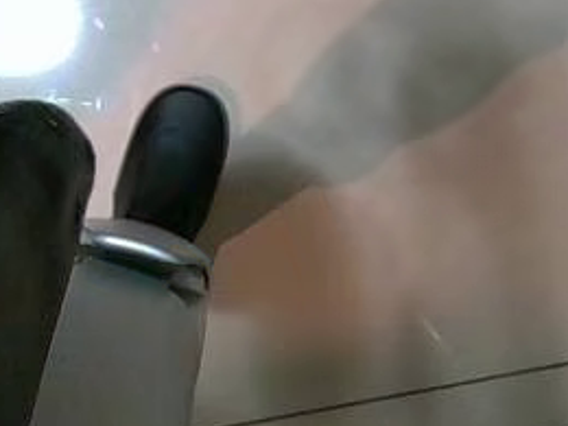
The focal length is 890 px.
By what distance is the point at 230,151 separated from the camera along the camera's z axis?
626 mm

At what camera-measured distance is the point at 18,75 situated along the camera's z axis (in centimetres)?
60.7

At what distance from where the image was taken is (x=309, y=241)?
2.110 feet

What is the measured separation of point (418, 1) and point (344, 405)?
300 millimetres

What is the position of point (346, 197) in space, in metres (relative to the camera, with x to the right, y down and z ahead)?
(0.044, -0.012, 0.640)

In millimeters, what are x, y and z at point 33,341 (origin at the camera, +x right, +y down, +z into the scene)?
(-23, 12, 83)

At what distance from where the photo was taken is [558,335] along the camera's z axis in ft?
2.183

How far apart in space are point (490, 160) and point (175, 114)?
0.228m

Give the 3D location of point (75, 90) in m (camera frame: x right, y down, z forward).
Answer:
(-0.145, -0.086, 0.611)

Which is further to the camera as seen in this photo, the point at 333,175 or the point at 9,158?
the point at 333,175

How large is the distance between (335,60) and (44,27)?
203mm

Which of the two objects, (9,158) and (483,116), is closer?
(9,158)

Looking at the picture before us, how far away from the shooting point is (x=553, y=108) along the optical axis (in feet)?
2.078

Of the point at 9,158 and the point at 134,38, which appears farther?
the point at 134,38

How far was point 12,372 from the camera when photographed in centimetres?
7.7

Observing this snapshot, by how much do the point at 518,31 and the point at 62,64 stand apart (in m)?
0.323

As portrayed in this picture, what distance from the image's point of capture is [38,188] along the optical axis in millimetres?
86

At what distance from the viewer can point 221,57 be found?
61.2cm

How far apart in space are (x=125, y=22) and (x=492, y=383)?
373mm

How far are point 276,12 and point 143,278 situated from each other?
1.129ft

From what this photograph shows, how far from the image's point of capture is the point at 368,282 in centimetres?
65.1
